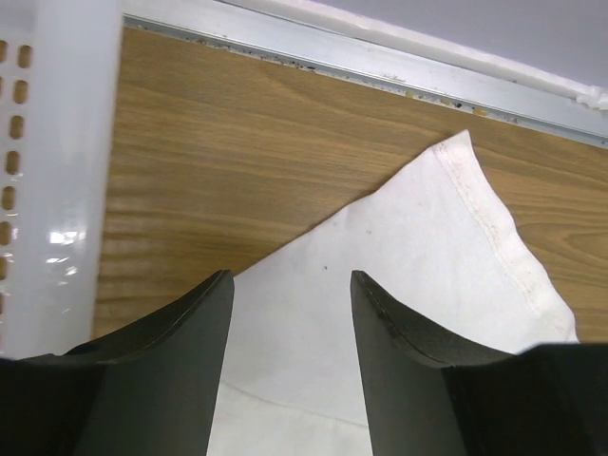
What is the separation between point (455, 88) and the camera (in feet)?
0.742

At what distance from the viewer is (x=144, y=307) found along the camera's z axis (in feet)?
0.605

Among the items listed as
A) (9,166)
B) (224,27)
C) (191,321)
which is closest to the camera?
(191,321)

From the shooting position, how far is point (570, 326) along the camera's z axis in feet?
0.804

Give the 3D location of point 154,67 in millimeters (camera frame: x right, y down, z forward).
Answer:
(-75, -81, 181)

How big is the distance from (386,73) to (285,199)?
0.312 feet

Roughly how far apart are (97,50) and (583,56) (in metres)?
0.263

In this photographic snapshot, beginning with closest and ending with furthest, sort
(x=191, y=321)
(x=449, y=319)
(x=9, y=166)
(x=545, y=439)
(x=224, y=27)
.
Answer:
(x=545, y=439)
(x=191, y=321)
(x=9, y=166)
(x=224, y=27)
(x=449, y=319)

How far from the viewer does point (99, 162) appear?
17.6cm

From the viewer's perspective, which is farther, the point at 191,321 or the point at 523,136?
the point at 523,136

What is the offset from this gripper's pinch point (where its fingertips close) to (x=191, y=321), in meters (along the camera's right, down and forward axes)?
(-0.023, 0.004, -0.054)

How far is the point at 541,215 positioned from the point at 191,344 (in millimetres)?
234

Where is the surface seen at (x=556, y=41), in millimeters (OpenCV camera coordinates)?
(138, -106, 203)

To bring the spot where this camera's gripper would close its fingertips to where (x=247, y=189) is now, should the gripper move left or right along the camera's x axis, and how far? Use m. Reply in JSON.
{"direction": "left", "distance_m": 0.024}

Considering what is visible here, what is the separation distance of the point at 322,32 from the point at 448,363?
195 mm

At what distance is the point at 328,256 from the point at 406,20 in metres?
0.136

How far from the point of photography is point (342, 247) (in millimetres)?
207

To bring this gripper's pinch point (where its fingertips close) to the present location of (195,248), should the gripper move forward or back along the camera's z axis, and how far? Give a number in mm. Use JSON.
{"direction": "forward", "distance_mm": 40}

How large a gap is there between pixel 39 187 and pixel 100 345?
4.96 inches

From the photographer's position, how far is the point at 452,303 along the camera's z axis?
22.4 centimetres

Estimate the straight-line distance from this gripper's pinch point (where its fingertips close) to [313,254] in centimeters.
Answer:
5.5

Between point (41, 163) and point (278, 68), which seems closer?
point (41, 163)

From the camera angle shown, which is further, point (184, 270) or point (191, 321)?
point (184, 270)

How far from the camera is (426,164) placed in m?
0.215

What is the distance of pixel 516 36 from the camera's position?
0.203m

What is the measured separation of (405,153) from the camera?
21.3 centimetres

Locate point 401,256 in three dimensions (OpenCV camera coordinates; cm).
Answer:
(5.5, 1.4, 21.4)
